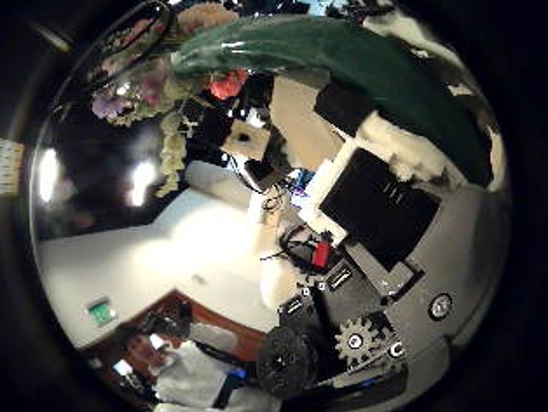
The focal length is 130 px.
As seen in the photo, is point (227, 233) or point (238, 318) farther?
point (227, 233)

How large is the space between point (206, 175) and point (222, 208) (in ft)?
2.412

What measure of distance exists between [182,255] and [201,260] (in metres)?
0.286

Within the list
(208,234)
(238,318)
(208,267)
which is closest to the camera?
(238,318)

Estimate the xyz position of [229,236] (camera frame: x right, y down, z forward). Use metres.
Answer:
(-0.707, 0.489, 2.004)

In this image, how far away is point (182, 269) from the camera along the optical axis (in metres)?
1.322

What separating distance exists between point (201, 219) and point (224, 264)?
0.962 metres

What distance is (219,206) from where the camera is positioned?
2.462 meters

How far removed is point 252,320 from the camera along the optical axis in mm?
1116

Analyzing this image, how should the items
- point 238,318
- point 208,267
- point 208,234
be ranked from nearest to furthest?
point 238,318 < point 208,267 < point 208,234

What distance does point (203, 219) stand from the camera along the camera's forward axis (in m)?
2.121

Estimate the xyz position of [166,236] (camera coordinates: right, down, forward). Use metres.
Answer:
(-1.632, 0.473, 1.613)

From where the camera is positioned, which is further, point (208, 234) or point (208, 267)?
point (208, 234)

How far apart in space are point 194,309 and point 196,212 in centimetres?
167.9

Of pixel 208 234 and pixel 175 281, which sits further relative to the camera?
pixel 208 234

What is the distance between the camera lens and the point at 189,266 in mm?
1402

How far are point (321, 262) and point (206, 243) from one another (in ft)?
5.518

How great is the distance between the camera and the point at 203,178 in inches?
93.83

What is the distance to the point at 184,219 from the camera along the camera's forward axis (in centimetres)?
198.0

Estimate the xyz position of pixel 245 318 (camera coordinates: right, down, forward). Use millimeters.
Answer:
(-298, 1205, 1111)

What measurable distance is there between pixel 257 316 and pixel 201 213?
187.5cm

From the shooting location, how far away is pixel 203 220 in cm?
208.7

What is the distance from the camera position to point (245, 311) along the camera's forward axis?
1.181 metres
